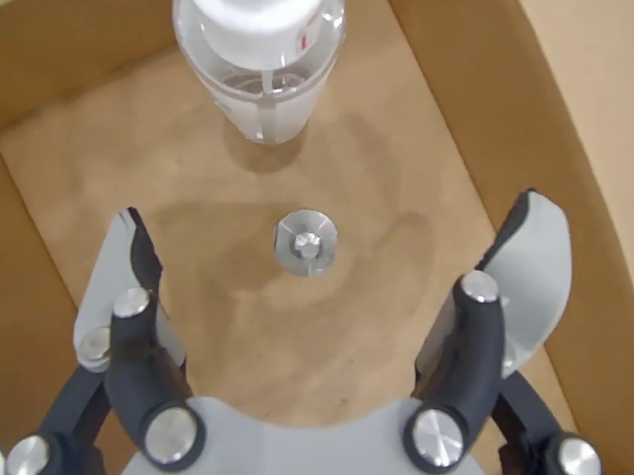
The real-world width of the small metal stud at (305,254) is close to 3 centimetres.
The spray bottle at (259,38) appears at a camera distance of 7 centimetres.
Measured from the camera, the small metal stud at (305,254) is 18 centimetres away.
